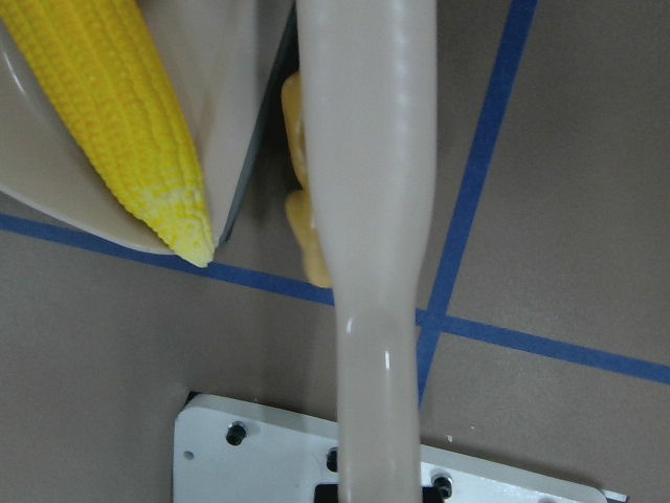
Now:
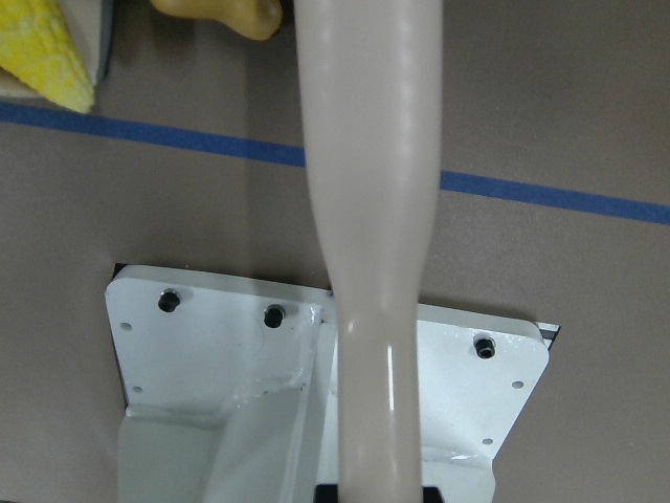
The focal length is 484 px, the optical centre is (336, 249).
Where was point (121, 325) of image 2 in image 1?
[185, 453]
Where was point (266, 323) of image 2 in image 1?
[328, 466]
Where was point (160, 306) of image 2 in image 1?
[228, 439]
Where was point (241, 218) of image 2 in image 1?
[315, 359]
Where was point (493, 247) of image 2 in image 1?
[558, 408]
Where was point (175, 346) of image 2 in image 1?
[232, 480]
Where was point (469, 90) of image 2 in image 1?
[536, 262]
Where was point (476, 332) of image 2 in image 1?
[542, 496]
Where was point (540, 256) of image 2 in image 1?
[606, 420]
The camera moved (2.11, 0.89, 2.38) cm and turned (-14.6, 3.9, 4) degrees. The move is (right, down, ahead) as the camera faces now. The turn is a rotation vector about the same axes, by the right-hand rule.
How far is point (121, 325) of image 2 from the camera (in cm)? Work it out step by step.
In image 1: (185, 453)
Lens distortion: small
Without the rotation = (185, 453) rotated by (14.6, -3.9, -4) degrees = (170, 332)
Parallax in x = 170 - 121 = 49 px
Pixels from centre = 170 - 336 = -166 px
Depth = (focal length * move right - pixels from centre * move ahead) / parallax = (484 * 2.11 - (-166) * 2.38) / 49 = (1021.24 - (-395.08)) / 49 = 1416.32 / 49 = 28.9 cm
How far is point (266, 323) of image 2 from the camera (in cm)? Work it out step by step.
In image 1: (328, 466)
Lens distortion: small
Without the rotation = (328, 466) rotated by (14.6, -3.9, -4) degrees = (307, 332)
Parallax in x = 307 - 266 = 41 px
Pixels from centre = 307 - 336 = -29 px
Depth = (focal length * move right - pixels from centre * move ahead) / parallax = (484 * 2.11 - (-29) * 2.38) / 41 = (1021.24 - (-69.02)) / 41 = 1090.26 / 41 = 26.6 cm
